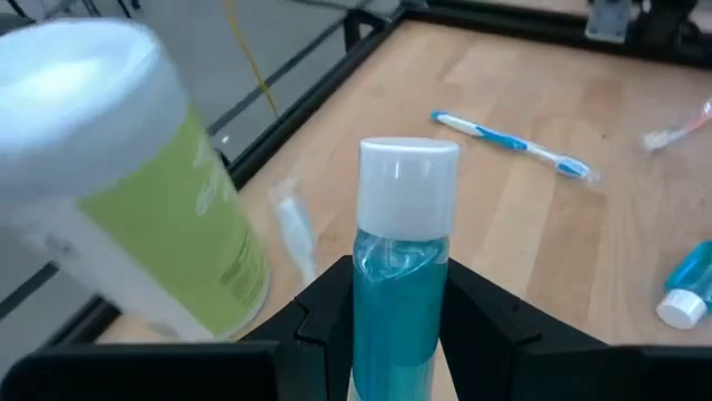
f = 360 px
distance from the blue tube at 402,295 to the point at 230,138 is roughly 73.5 inches
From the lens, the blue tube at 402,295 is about 3.1 inches away.
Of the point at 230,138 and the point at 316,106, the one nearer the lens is the point at 316,106.
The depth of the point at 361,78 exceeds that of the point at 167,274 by 12.2 inches.
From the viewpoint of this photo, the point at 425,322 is 3.2 inches away.
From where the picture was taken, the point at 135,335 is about 11.8 inches away.
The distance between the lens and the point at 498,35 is 22.3 inches.
